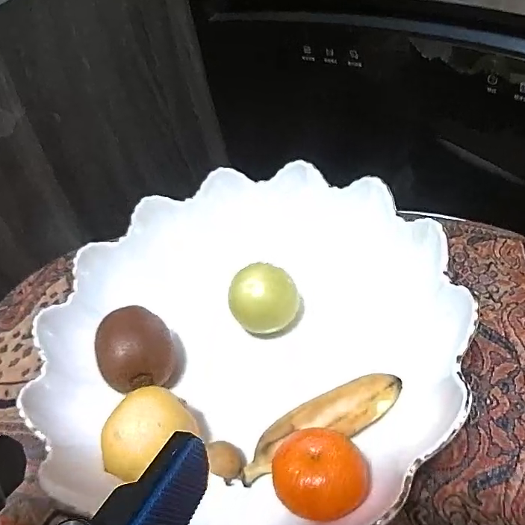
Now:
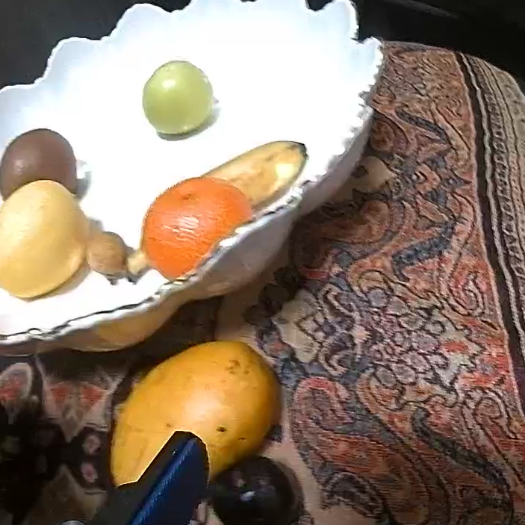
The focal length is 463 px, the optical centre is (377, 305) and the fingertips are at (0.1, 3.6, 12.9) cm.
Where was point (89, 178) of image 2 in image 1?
[184, 356]
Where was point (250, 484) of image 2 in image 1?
out of view
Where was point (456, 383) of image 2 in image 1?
out of view
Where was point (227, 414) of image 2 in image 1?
out of view
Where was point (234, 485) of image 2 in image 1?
out of view
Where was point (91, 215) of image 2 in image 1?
[191, 403]
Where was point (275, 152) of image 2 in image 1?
[377, 391]
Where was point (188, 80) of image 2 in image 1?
[275, 286]
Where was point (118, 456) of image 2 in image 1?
out of view
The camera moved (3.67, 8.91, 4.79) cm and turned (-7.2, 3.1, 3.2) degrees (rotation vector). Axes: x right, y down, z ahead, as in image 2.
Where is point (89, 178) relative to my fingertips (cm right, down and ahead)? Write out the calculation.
In image 1: (184, 356)
Lens distortion: too large to triangulate
Depth ≈ 25.1 cm
Right of the camera ≈ -18.7 cm
Down from the camera ≈ -8.3 cm
From the fingertips = (right, down, depth) - fingertips = (-18.7, -8.3, 25.1) - (0.1, 3.6, 12.9) = (-18.8, -11.9, 12.2) cm
Between the fingers? no
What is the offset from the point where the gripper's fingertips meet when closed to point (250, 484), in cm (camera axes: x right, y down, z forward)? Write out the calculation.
In image 1: out of view, so can't triangulate
Depth ≈ 14.2 cm
Right of the camera ≈ -4.2 cm
Down from the camera ≈ 6.0 cm
From the fingertips = (right, down, depth) - fingertips = (-4.2, 6.0, 14.2) - (0.1, 3.6, 12.9) = (-4.3, 2.4, 1.3) cm
Between the fingers? no
